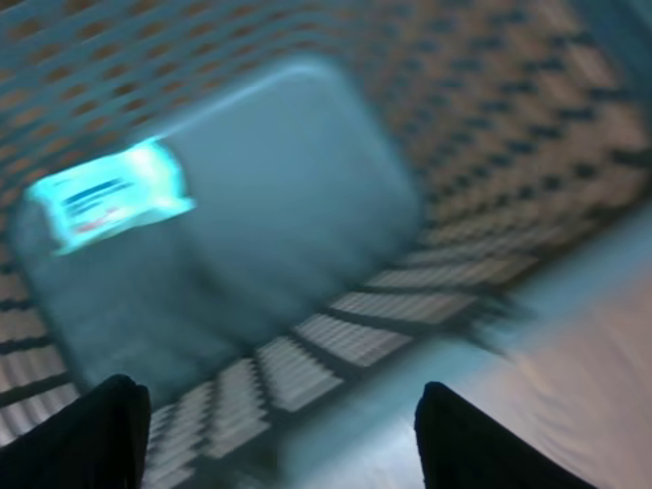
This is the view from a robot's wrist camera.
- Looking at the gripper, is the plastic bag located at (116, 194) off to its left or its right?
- left
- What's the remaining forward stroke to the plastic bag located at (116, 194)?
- 11.6 inches
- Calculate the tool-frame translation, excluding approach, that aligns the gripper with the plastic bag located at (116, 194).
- 5.6 inches to the left, 2.3 inches down
